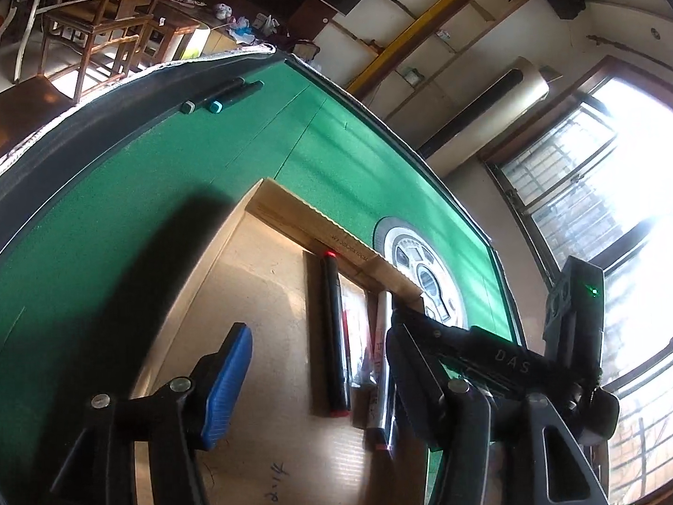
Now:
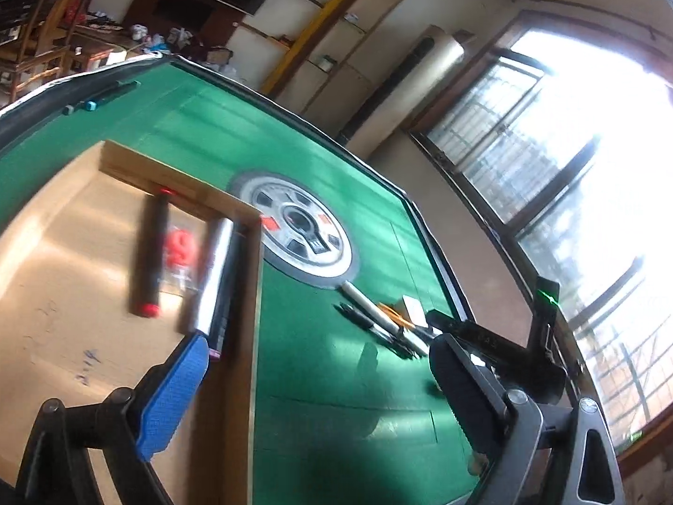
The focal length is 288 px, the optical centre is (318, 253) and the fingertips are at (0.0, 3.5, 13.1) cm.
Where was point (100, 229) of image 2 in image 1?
[272, 301]
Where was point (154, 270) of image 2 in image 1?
[338, 360]
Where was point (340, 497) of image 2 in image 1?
out of view
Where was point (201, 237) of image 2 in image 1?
[367, 314]
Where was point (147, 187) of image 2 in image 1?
[306, 243]
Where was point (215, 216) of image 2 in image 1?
[375, 288]
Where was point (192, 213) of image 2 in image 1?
[354, 281]
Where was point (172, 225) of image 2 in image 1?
[343, 301]
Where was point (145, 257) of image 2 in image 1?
[326, 343]
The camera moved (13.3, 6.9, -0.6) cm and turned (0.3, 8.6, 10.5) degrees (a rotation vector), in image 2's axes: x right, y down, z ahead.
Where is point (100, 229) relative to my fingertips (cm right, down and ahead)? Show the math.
Match in image 1: (272, 301)
Lens distortion: too large to triangulate
Estimated depth ≈ 20.1 cm
Right of the camera ≈ -19.4 cm
Down from the camera ≈ -2.1 cm
Offset = (right, down, depth) - fingertips = (-19.4, -2.1, 20.1) - (0.0, 3.5, 13.1) = (-19.4, -5.6, 7.0) cm
Between the fingers? no
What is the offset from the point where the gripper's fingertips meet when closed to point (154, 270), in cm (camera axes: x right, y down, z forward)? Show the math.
Match in image 1: (338, 360)
Lens distortion: too large to triangulate
Estimated depth ≈ 20.6 cm
Right of the camera ≈ -13.2 cm
Down from the camera ≈ 1.4 cm
Offset = (right, down, depth) - fingertips = (-13.2, 1.4, 20.6) - (0.0, 3.5, 13.1) = (-13.2, -2.1, 7.5) cm
Between the fingers? no
